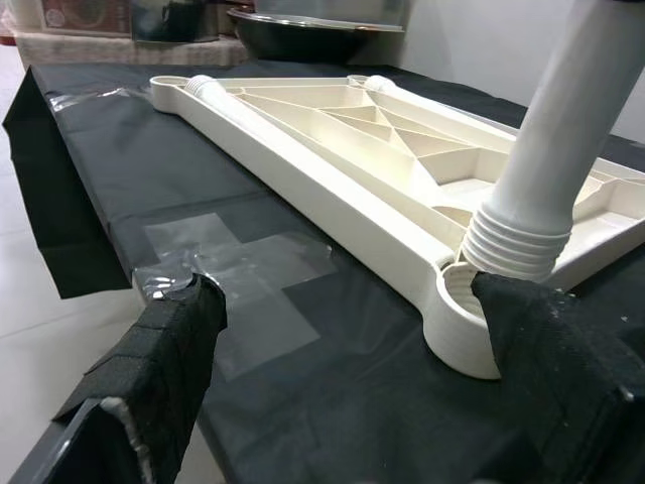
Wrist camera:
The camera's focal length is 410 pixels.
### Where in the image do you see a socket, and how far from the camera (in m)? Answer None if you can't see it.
(460, 328), 0.19 m

